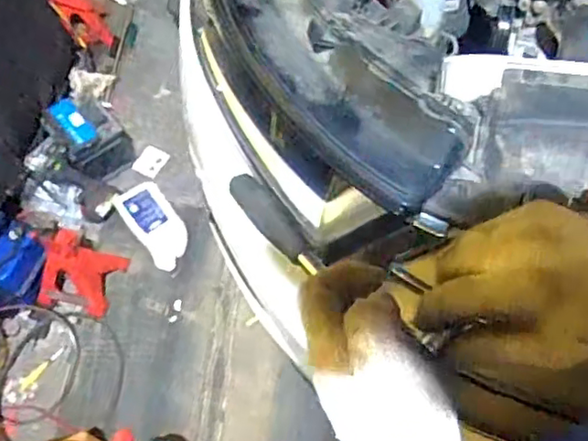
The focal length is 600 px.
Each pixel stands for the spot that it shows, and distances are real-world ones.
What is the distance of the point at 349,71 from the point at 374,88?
35 millimetres

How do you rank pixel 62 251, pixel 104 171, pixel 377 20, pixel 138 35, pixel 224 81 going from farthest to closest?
pixel 138 35, pixel 104 171, pixel 62 251, pixel 224 81, pixel 377 20

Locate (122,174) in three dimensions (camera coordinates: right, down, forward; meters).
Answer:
(-0.505, -0.137, 1.819)

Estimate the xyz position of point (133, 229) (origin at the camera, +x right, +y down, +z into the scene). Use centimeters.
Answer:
(-44.6, 2.4, 170.5)

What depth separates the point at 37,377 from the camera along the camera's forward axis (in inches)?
61.32

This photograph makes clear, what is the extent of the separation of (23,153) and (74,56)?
0.531 m

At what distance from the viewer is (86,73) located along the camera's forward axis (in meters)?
1.997

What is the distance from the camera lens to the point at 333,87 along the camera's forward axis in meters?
0.676

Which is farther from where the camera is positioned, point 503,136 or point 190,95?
point 190,95

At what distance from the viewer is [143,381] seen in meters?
1.518

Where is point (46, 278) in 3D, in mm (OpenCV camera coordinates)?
(-636, 149, 1589)

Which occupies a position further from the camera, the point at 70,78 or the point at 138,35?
the point at 138,35

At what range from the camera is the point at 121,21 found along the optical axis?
7.399ft

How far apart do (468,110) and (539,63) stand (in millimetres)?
92

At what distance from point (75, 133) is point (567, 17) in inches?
53.48

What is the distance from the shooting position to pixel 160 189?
182.7 centimetres

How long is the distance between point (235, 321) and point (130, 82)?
3.093ft

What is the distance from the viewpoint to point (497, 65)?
26.80 inches

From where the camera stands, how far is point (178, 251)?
169.1 centimetres

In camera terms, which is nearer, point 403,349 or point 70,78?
point 403,349

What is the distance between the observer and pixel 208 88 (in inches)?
35.02

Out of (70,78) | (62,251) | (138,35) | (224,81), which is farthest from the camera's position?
(138,35)

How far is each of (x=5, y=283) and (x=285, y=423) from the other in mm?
777
